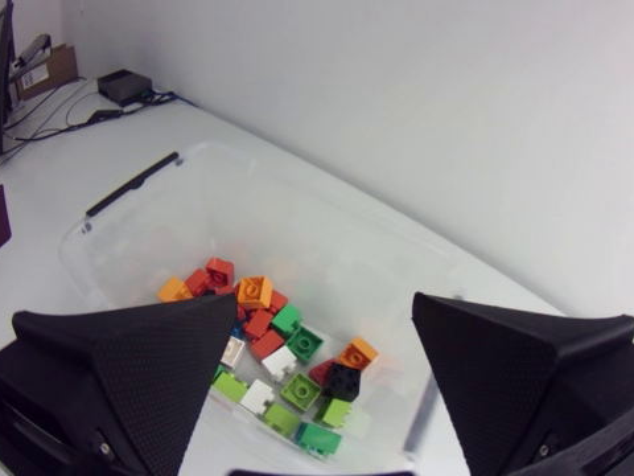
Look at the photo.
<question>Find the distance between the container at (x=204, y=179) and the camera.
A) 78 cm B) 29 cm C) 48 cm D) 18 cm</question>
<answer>B</answer>
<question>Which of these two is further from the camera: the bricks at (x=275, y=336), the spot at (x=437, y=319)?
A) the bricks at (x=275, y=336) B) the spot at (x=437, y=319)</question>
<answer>A</answer>
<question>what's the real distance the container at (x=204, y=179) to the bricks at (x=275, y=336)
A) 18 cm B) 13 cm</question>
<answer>A</answer>
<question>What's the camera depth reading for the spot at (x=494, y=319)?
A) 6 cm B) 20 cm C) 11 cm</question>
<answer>A</answer>
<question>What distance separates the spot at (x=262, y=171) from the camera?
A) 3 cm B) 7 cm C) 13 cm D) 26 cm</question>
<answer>D</answer>
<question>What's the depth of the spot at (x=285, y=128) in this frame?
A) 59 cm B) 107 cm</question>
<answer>A</answer>
